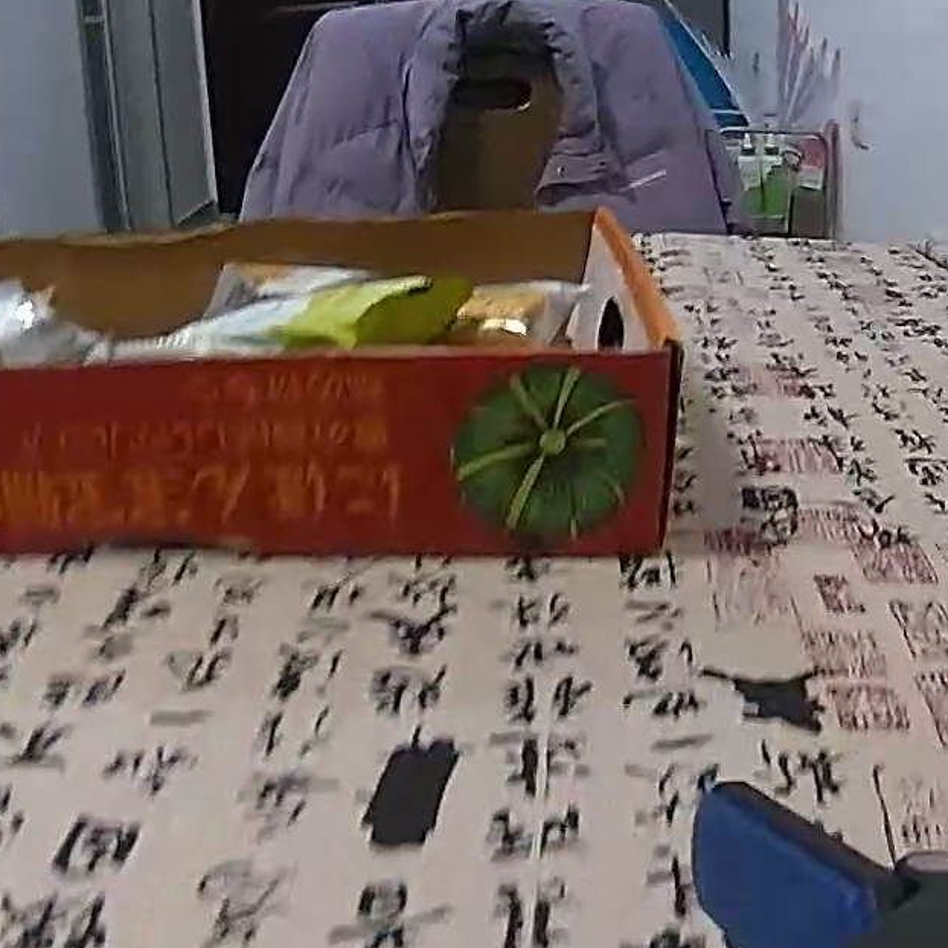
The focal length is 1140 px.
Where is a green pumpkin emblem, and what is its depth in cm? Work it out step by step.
Location: (543, 456)
Edges: (473, 401), (625, 506)
Size in the image = √((625 - 473)² + (506 - 401)²) = 185 px
Actual size ≈ 5.8 cm
Distance from the camera = focal length · actual size / size in the image = 1140 · 5.8 / 185 = 35.7 cm
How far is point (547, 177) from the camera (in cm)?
127.1
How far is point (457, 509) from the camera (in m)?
0.352
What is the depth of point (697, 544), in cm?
35.8
